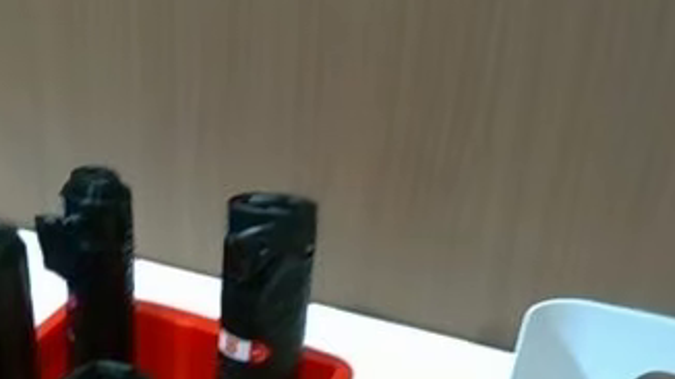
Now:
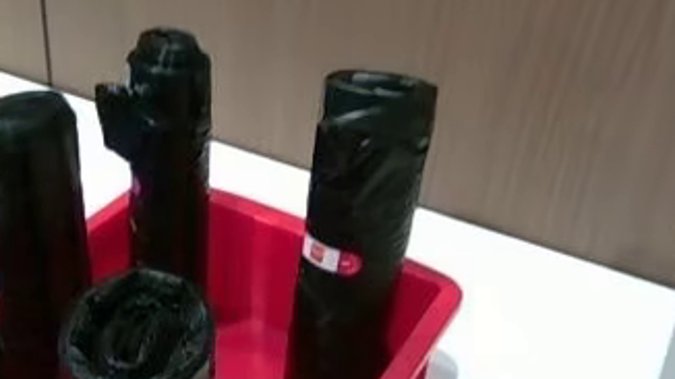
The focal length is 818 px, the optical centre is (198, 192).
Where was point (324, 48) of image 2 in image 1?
[220, 169]
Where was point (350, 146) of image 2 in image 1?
[252, 255]
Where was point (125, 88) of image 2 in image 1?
[60, 218]
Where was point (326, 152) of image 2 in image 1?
[232, 261]
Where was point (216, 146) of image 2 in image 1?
[138, 262]
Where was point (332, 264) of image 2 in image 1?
[244, 354]
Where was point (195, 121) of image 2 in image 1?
[121, 242]
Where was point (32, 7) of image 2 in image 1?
out of view
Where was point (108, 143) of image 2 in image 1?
[48, 266]
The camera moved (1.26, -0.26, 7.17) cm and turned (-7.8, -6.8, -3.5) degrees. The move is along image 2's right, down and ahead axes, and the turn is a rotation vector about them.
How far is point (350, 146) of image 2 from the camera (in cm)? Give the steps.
Match in image 1: (252, 255)
Lens distortion: small
Without the rotation = (252, 255) rotated by (7.8, 6.8, 3.5) degrees = (350, 150)
Disparity in y = 150 − 146 = 4 px, too small to triangulate
Depth ≈ 31.7 cm
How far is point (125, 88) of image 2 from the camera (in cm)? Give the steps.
Match in image 1: (60, 218)
Lens distortion: small
Without the rotation = (60, 218) rotated by (7.8, 6.8, 3.5) degrees = (160, 101)
Disparity in x = 160 − 125 = 35 px
Pixels from centre = 160 − 198 = -38 px
Depth = (focal length × move right − pixels from centre × move ahead) / disparity = (818 × 1.26 − (-38) × 7.17) / 35 = (1030.68 − (-272.46)) / 35 = 1303.14 / 35 = 37.2 cm
